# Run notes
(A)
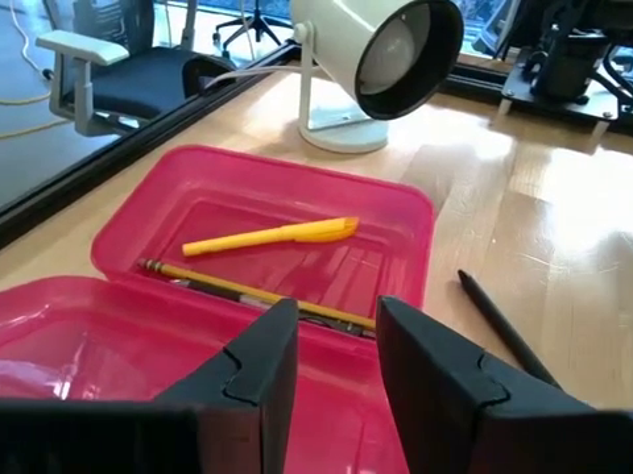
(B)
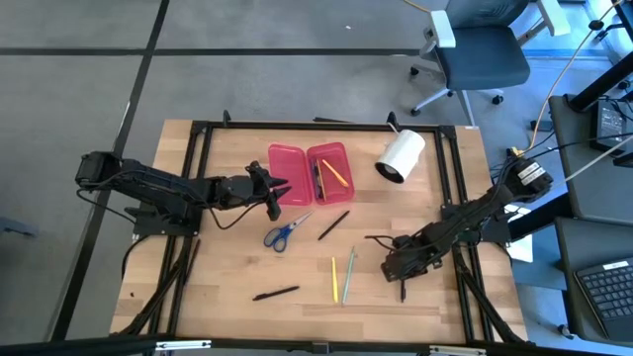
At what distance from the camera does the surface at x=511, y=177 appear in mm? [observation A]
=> Around 442 millimeters.
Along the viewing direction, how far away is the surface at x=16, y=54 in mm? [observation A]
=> Estimated at 2739 millimeters.
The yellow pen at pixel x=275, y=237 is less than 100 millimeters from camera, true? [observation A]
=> No.
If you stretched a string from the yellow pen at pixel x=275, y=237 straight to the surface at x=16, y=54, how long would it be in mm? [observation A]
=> approx 3373 millimeters
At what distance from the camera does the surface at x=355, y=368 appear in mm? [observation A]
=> Roughly 249 millimeters from the viewpoint.
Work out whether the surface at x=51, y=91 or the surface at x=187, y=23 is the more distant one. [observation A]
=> Looks like the surface at x=187, y=23.
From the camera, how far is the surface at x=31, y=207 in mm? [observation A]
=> Roughly 339 millimeters.
